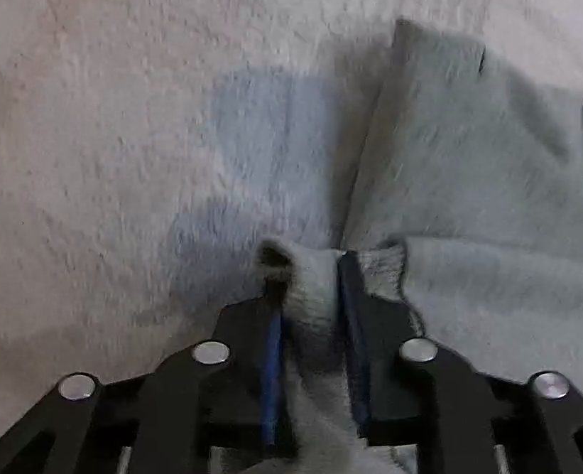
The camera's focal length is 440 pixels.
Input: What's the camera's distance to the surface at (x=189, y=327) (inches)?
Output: Around 5.0 inches.
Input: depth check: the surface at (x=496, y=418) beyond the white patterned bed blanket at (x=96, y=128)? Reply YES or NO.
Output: NO.
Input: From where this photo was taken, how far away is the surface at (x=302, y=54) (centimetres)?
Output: It's 14.1 centimetres away.
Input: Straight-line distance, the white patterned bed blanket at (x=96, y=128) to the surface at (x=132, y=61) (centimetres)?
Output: Roughly 2.5 centimetres.
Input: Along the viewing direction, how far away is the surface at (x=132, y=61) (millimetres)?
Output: It's about 123 millimetres away.
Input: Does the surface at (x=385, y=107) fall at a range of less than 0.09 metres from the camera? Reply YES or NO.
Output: NO.
